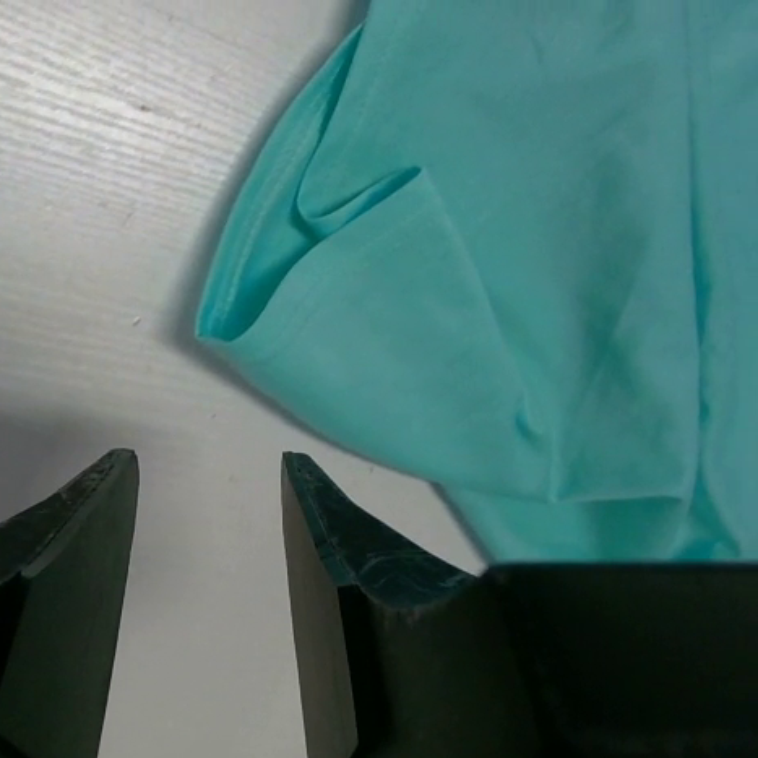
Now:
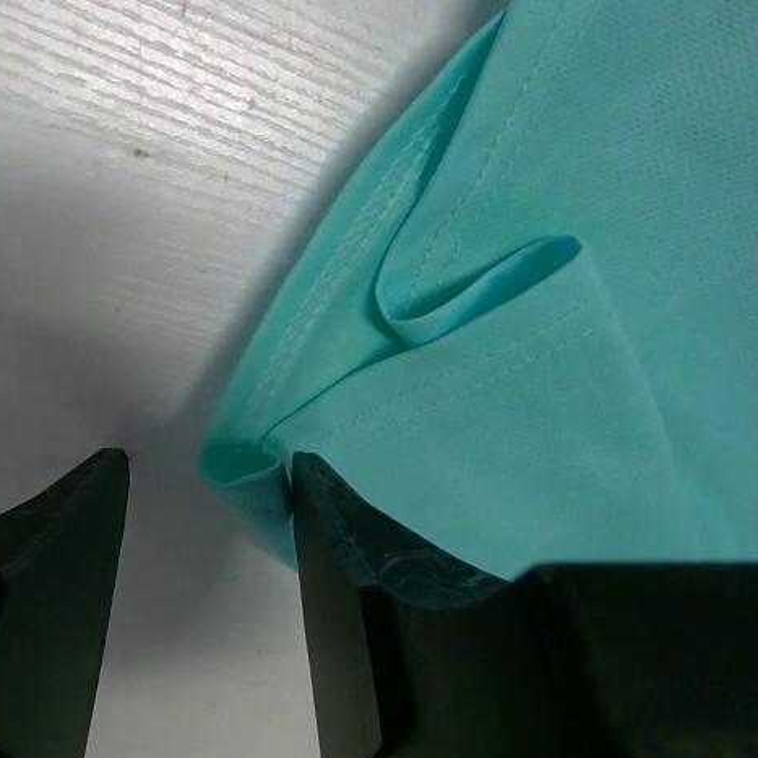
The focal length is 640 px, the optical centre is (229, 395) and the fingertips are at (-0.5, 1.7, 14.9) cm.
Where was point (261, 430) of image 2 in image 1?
[233, 298]
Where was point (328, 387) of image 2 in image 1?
[270, 269]
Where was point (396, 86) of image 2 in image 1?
[301, 70]
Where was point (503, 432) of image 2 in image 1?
[384, 302]
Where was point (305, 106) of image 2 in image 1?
[246, 81]
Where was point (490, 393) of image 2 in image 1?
[374, 270]
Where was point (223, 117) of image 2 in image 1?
[196, 86]
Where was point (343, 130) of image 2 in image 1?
[269, 97]
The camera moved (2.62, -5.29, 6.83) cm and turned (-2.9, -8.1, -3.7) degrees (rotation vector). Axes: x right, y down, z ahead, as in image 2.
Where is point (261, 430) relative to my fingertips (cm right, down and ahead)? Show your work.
Same point in image 1: (233, 298)
Lens distortion: small
Without the rotation = (233, 298) rotated by (2.9, 8.1, 3.7) degrees = (332, 267)
Parallax in y = 267 - 430 = -163 px
Pixels from centre = 267 - 395 = -128 px
Depth = (focal length × move down - pixels from centre × move ahead) / parallax = (640 × (-5.29) - (-128) × 6.83) / (-163) = (-3385.6 - (-874.24)) / (-163) = -2511.36 / (-163) = 15.4 cm
Right of the camera = (x - centre x) × depth / focal length = (261 - 229) × 15.4 / 640 = 0.8 cm
Down from the camera = (y - centre y) × depth / focal length = (430 - 395) × 15.4 / 640 = 0.8 cm
From the fingertips = (right, down, depth) - fingertips = (0.8, 0.8, 15.4) - (-0.5, 1.7, 14.9) = (1.3, -0.9, 0.5) cm
Between the fingers? maybe
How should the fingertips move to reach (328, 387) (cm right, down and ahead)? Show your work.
Same point in image 1: (270, 269)
Lens distortion: small
Without the rotation = (270, 269) rotated by (2.9, 8.1, 3.7) degrees = (373, 238)
Parallax in y = 238 - 387 = -149 px
Pixels from centre = 238 - 395 = -157 px
Depth = (focal length × move down - pixels from centre × move ahead) / parallax = (640 × (-5.29) - (-157) × 6.83) / (-149) = (-3385.6 - (-1072.31)) / (-149) = -2313.29 / (-149) = 15.5 cm
Right of the camera = (x - centre x) × depth / focal length = (328 - 229) × 15.5 / 640 = 2.4 cm
Down from the camera = (y - centre y) × depth / focal length = (387 - 395) × 15.5 / 640 = -0.2 cm
From the fingertips = (right, down, depth) - fingertips = (2.4, -0.2, 15.5) - (-0.5, 1.7, 14.9) = (2.9, -1.9, 0.6) cm
Between the fingers? no
